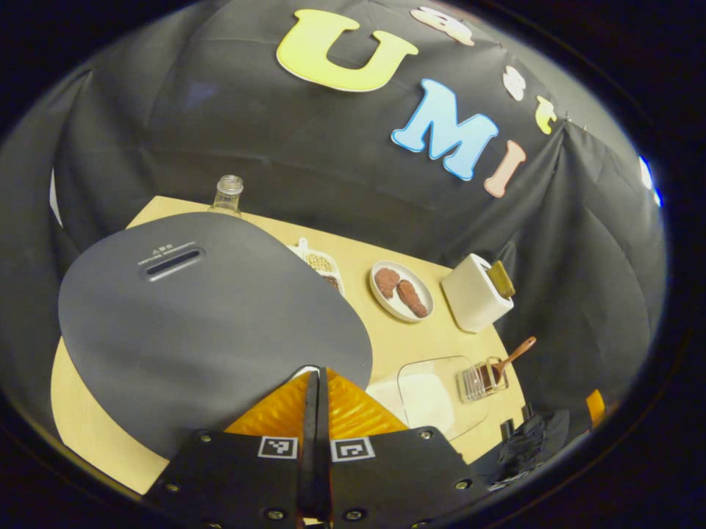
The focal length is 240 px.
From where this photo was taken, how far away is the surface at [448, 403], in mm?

405 mm

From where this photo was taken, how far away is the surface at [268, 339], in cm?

14.5 cm

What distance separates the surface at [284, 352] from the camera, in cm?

14.3 cm

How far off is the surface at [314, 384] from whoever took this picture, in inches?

4.7 in

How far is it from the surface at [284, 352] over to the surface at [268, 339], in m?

0.015 m

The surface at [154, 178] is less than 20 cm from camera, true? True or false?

false

